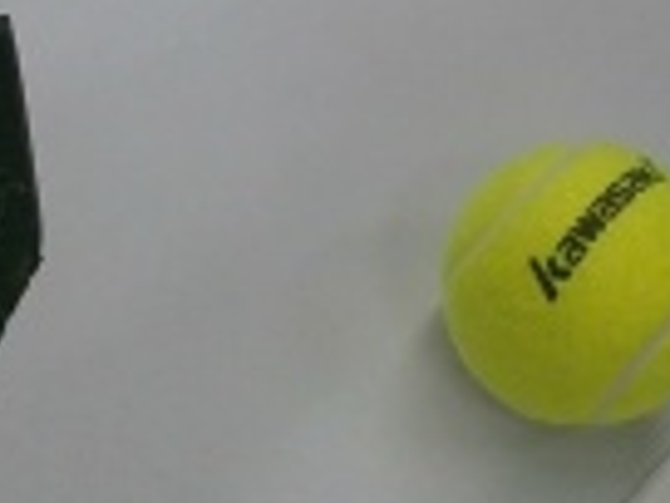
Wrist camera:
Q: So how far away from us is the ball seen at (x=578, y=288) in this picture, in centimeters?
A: Looks like 22.1 centimeters.
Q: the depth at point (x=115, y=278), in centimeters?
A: Roughly 27.6 centimeters.
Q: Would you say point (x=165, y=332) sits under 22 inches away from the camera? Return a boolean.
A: true
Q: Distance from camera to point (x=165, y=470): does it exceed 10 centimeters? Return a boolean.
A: true
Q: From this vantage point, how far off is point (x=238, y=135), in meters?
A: Its depth is about 0.308 meters.
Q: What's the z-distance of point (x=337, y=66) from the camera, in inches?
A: The depth is 13.0 inches.
